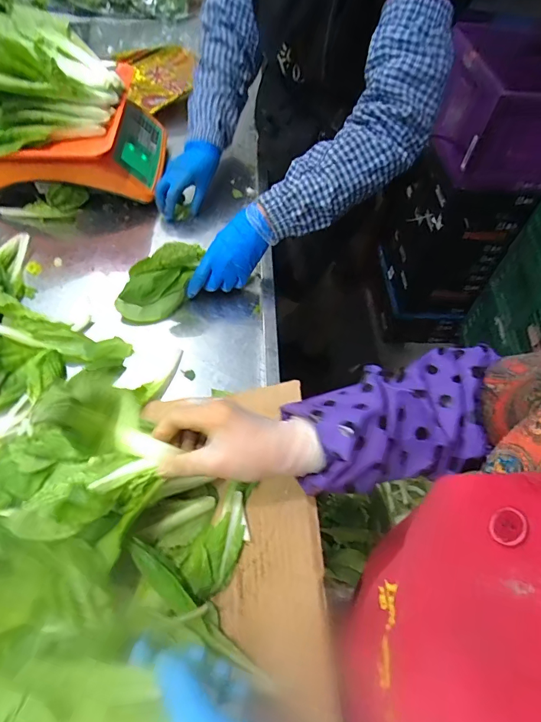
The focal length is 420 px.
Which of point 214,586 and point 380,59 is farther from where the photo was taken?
point 380,59

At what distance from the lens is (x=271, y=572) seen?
410 mm

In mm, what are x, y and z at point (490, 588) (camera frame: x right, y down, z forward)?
(110, 114, 209)

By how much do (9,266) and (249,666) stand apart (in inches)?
23.59

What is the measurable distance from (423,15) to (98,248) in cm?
53.5

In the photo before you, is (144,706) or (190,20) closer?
(144,706)

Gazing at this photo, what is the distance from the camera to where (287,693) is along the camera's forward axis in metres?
0.352

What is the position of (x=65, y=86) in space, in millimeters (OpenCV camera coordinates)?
(-291, -389, 592)

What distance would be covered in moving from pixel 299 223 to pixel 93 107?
1.180 ft

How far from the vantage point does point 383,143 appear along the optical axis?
20.75 inches

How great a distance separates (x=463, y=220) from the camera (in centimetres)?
112.4

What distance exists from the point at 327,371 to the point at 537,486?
1.367 m

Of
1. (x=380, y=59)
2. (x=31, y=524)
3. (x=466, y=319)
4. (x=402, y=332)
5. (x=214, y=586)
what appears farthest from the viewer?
(x=402, y=332)

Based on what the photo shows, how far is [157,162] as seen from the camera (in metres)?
0.758

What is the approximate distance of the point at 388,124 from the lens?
0.520 meters

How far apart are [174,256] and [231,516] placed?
0.336m

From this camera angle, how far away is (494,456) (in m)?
0.244

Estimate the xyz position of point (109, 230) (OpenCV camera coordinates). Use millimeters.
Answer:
(-276, -223, 716)

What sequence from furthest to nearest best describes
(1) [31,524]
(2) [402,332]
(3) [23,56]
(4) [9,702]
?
1. (2) [402,332]
2. (3) [23,56]
3. (1) [31,524]
4. (4) [9,702]

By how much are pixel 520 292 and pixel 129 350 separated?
3.639 ft

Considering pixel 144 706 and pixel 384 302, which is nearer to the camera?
pixel 144 706

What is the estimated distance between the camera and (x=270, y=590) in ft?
1.319

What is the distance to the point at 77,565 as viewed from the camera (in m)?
0.346
